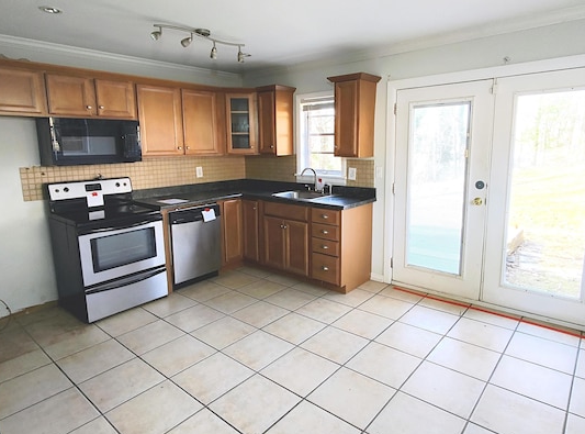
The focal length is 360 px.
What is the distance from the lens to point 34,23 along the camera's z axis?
9.12 ft

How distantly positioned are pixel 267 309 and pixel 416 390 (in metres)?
1.53

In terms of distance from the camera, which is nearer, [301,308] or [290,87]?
[301,308]

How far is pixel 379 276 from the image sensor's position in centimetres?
395

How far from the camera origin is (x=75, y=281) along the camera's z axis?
10.5 ft

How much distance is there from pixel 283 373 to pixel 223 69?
373cm

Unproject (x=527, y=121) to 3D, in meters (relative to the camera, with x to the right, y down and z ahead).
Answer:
(1.90, -0.77, 2.85)

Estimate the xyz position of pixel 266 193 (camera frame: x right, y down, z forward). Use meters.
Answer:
(-0.31, -0.28, 4.31)

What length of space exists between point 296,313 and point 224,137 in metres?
2.31

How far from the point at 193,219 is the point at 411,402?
8.72 ft

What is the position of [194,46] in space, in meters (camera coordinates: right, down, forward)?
(-0.94, -1.64, 3.47)

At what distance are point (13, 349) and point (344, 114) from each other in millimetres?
3403

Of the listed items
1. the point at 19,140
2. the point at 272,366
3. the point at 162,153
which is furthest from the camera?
the point at 162,153

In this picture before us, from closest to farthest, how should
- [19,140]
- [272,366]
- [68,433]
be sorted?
[68,433] < [272,366] < [19,140]

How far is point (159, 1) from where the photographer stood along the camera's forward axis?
7.86ft

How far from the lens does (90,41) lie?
3.24 metres

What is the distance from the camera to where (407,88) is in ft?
11.2

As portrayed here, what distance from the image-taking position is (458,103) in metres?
3.17

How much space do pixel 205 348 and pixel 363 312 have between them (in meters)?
1.39

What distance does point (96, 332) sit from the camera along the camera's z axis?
3038mm

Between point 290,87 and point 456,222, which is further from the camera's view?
point 290,87

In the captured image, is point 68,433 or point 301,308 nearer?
point 68,433

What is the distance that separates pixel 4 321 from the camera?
3.27 m
